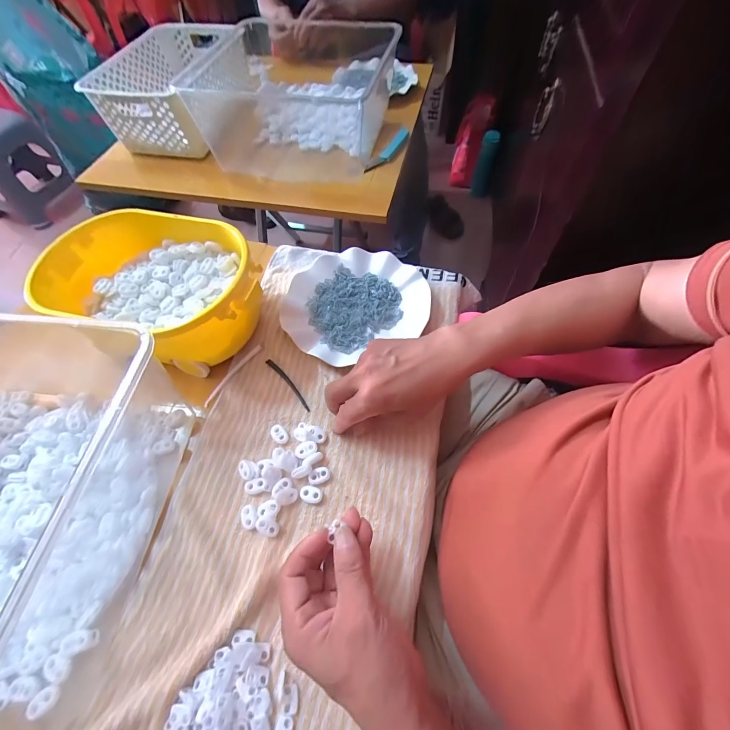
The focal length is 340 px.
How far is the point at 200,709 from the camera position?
25.9cm

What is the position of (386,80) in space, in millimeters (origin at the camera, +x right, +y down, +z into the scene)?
(48, -634, 763)

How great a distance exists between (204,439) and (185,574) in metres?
0.124

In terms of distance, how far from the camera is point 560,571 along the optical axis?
0.217 metres

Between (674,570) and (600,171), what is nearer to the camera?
(674,570)

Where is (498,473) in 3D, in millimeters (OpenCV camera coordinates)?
(112, 91, 287)

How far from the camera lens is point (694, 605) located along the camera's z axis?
0.162m

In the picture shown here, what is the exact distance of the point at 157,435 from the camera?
0.364 meters

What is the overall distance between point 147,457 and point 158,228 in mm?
275

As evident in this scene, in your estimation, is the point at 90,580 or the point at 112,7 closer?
the point at 90,580

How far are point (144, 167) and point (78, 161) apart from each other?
716 mm

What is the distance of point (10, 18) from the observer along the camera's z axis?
942 millimetres

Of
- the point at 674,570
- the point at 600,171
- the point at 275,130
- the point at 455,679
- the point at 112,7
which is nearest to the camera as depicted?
the point at 674,570

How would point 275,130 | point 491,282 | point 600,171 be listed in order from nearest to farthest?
1. point 600,171
2. point 275,130
3. point 491,282

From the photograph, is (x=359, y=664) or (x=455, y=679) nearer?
(x=359, y=664)

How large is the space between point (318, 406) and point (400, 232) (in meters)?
0.943

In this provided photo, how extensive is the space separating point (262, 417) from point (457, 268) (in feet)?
3.730

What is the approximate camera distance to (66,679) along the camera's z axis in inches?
10.52

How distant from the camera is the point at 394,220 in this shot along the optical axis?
1.131 metres

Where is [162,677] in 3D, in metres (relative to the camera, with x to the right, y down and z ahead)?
(-0.161, 0.248, 0.271)

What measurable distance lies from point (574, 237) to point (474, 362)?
26.1 centimetres

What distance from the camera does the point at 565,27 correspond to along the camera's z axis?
75.6cm

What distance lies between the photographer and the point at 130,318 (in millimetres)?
392
